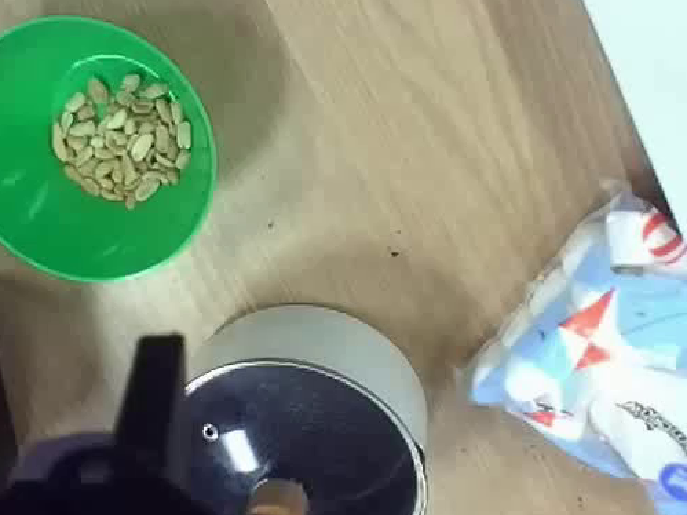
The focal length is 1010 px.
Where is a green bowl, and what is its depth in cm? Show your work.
Location: (13, 137)
Edge pixels: (40, 18), (126, 278)
Span in the image = sqrt((126 - 40)^2 + (278 - 18)^2) = 274 px
Actual span ≈ 15.5 cm
Depth = focal length * actual span / span in the image = 1010 * 15.5 / 274 = 57.1 cm
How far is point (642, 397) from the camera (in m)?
0.554
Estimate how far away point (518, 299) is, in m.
0.632
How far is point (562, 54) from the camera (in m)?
0.567
